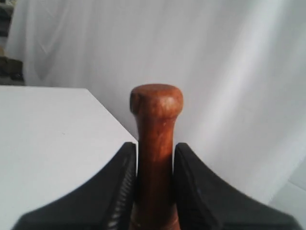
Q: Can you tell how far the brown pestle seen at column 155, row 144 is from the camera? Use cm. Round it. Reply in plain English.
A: The camera sees the brown pestle seen at column 155, row 144 at a depth of 11cm.
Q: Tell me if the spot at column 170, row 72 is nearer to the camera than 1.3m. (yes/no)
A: Yes
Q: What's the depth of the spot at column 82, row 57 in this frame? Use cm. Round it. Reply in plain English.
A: The spot at column 82, row 57 sits 127cm from the camera.
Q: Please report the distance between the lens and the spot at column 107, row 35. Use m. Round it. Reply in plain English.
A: Along the camera's viewing axis, the spot at column 107, row 35 is 1.06m out.
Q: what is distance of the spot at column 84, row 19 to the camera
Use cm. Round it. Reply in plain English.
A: The distance from the camera to the spot at column 84, row 19 is 123cm.
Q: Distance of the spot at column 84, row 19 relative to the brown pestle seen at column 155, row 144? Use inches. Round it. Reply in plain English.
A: Going straight from the brown pestle seen at column 155, row 144 to the spot at column 84, row 19 covers 51in.
